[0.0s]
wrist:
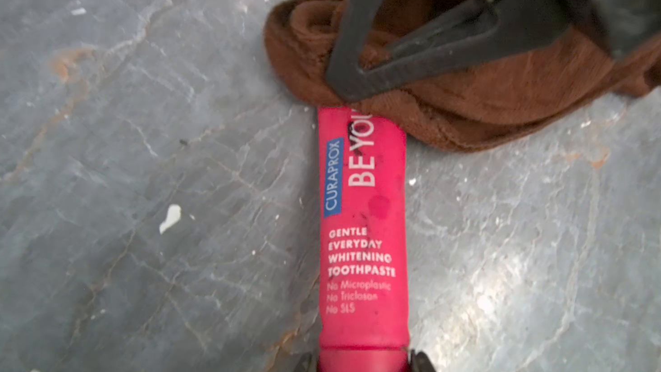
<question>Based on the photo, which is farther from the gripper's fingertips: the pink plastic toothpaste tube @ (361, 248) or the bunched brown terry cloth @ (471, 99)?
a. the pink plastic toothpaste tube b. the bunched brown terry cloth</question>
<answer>b. the bunched brown terry cloth</answer>
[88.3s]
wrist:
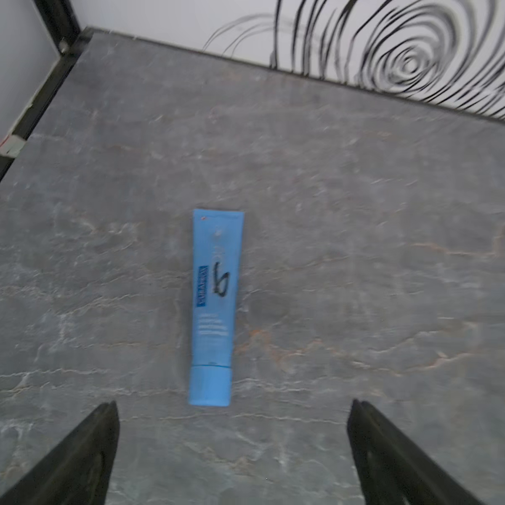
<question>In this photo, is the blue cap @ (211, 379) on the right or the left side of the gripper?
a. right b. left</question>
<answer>b. left</answer>
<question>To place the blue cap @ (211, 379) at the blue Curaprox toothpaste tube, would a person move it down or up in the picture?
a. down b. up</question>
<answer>b. up</answer>
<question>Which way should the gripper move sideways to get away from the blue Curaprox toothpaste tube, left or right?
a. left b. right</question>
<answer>b. right</answer>
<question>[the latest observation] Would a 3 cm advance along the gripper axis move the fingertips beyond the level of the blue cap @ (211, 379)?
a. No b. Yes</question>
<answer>a. No</answer>
